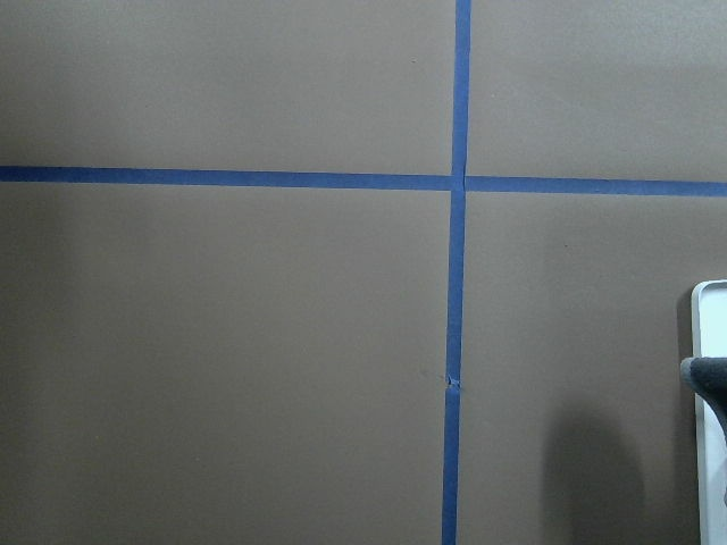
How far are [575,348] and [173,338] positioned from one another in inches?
10.55

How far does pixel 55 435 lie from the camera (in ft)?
1.152

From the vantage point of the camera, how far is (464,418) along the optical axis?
1.163 feet

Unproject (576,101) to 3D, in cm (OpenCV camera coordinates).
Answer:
(14.0, -11.5, 34.8)

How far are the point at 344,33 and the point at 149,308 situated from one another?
8.71 inches

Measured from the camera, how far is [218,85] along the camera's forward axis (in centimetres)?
34.4

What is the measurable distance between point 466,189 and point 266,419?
0.666 feet

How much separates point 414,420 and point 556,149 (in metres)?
0.203

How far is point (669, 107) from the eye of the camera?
0.349 m

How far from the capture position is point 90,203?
0.346m

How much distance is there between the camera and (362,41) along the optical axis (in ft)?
1.130

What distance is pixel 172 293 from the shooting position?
1.145 ft

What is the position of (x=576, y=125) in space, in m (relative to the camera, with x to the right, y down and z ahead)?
(0.140, -0.099, 0.348)

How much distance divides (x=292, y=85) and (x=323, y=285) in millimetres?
132

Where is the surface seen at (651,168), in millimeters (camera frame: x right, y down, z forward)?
(191, -71, 350)

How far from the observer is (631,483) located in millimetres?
357

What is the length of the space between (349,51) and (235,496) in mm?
305

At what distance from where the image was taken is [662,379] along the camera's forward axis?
1.166ft
